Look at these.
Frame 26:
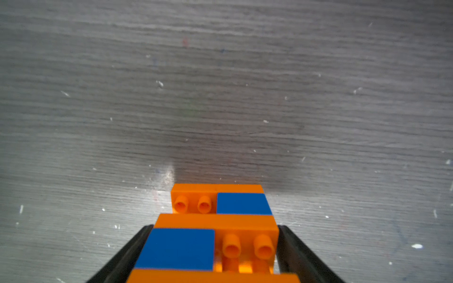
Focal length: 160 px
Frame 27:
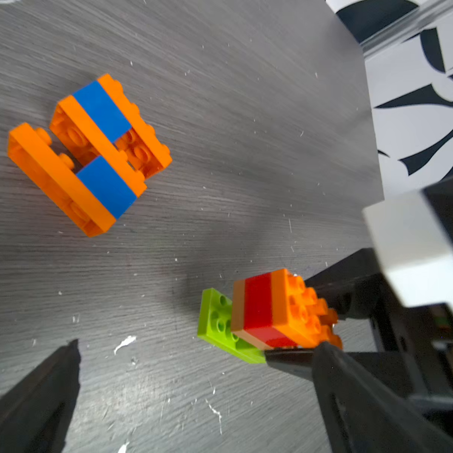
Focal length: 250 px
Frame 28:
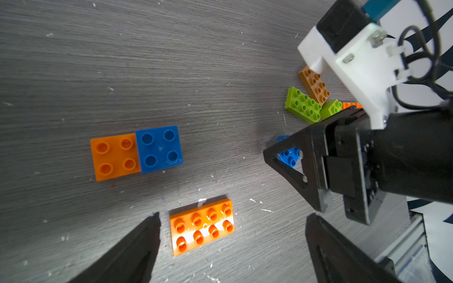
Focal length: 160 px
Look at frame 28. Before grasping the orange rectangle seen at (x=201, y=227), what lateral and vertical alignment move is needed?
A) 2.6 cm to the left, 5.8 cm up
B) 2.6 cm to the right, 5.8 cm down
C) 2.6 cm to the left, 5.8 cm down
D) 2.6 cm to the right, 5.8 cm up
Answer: C)
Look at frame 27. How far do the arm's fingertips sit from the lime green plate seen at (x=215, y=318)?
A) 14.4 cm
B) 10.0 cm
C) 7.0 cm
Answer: C)
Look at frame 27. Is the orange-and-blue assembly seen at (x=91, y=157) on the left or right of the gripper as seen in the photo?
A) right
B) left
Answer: B)
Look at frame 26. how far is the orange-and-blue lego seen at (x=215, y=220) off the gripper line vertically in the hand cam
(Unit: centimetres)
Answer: 1.7 cm up
